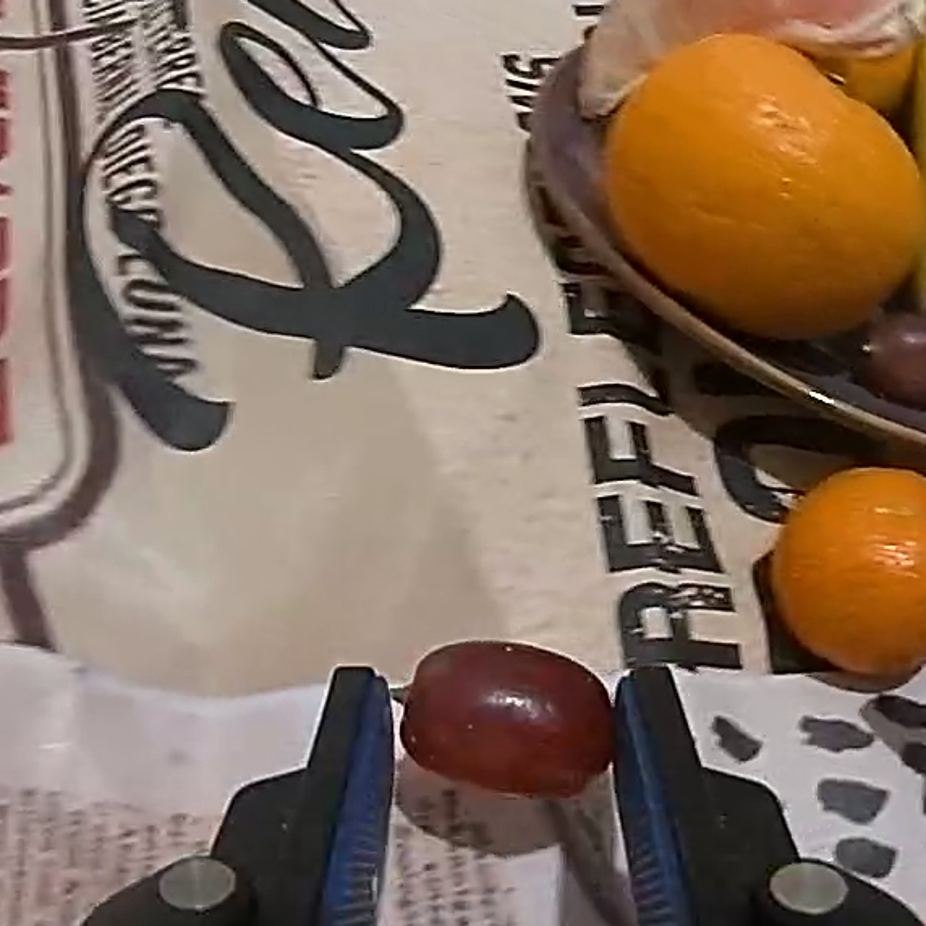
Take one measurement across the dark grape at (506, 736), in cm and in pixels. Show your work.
Physical size ≈ 1.8 cm
Endpoints: (499, 790), (520, 644)
Size in the image = √((520 - 499)² + (790 - 644)²) = 148 px
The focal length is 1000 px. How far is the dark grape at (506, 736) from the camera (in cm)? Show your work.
Depth = focal length · physical size / size in the image = 1000 · 1.8 / 148 = 12.2 cm
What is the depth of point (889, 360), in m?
0.194
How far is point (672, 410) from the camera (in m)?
0.203
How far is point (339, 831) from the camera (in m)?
0.086
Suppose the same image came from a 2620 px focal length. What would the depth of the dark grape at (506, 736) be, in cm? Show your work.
Depth = focal length · physical size / size in the image = 2620 · 1.8 / 148 = 31.9 cm
